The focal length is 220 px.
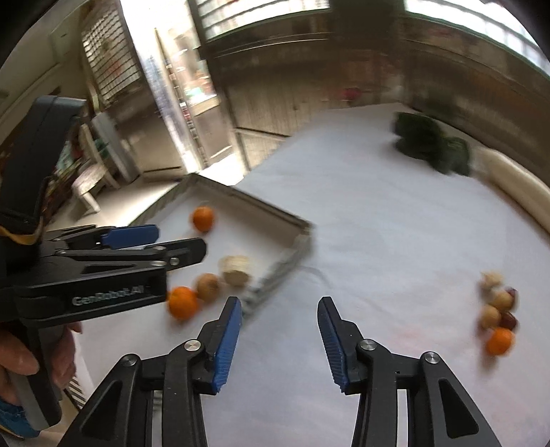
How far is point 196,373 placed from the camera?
0.060 metres

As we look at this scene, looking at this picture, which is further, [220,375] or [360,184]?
[360,184]

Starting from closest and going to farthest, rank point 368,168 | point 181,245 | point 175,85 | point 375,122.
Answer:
point 181,245
point 368,168
point 375,122
point 175,85

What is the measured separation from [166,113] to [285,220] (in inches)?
69.32

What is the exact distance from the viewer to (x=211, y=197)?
318 mm

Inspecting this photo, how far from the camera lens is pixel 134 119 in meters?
1.567

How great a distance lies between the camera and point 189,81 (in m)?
1.487

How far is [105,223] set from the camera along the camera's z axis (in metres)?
1.819

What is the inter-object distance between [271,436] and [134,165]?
9.145 ft

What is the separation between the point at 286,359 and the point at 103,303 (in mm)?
148

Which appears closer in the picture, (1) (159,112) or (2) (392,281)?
(2) (392,281)

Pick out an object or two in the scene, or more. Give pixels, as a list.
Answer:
- orange (500, 341)

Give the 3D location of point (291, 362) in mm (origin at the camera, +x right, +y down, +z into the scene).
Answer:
(14, 115, 157)

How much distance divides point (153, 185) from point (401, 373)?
8.003 feet

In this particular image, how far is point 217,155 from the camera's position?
2.035 meters

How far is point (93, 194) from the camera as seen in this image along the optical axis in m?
2.327

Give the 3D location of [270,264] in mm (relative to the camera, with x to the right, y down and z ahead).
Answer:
(-5, 43, 225)

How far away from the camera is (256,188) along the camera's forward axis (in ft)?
1.062
